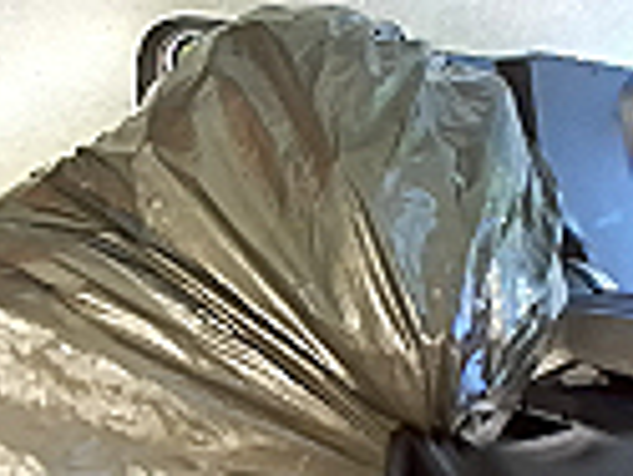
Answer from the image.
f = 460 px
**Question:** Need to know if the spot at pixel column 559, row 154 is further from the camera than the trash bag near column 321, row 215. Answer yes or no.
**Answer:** Yes.

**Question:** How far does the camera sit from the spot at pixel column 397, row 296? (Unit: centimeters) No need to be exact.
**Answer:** 12

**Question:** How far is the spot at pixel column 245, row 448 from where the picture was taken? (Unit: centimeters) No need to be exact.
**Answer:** 13

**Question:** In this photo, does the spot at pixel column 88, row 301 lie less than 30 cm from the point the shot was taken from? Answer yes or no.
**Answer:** Yes.

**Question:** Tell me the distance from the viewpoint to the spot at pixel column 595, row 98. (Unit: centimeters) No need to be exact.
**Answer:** 52

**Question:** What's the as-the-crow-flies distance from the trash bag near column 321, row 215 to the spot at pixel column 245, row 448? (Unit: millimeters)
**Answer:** 70

